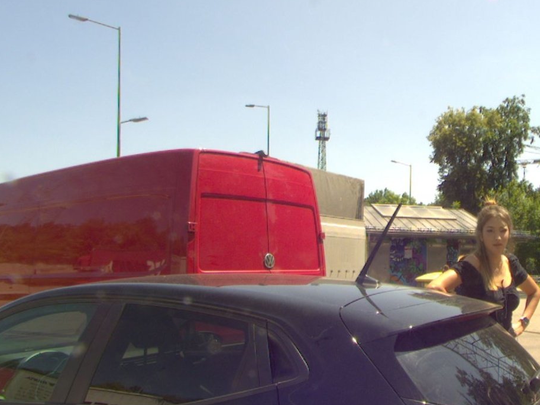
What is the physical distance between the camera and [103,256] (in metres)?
5.87

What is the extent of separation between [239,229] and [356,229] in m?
4.26

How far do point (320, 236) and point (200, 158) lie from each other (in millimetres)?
1621

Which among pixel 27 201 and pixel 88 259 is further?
pixel 27 201

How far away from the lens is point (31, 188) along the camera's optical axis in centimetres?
720

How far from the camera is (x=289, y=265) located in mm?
5772

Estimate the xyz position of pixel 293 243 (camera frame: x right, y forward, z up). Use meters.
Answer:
(0.24, 5.86, -0.40)

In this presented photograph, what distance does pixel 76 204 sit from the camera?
6391 mm

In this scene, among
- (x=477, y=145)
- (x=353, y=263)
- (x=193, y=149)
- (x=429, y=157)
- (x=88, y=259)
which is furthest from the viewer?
(x=429, y=157)

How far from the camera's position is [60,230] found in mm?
6533

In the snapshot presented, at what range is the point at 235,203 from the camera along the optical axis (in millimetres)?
5413

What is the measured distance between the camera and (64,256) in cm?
639

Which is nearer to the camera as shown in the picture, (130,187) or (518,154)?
(130,187)

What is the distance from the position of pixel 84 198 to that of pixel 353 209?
14.3ft

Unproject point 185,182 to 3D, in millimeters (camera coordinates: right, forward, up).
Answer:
(-705, 5223, 152)

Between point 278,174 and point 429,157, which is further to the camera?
point 429,157

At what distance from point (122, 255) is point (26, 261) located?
1861 millimetres

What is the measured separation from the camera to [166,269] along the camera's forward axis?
5.15 metres

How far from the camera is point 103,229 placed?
19.5 feet

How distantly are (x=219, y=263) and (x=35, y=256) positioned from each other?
2.66m

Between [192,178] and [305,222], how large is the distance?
1.38 m

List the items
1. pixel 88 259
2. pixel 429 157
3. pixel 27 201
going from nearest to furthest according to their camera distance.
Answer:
pixel 88 259, pixel 27 201, pixel 429 157

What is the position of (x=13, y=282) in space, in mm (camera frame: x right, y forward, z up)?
(-2856, 7082, -897)
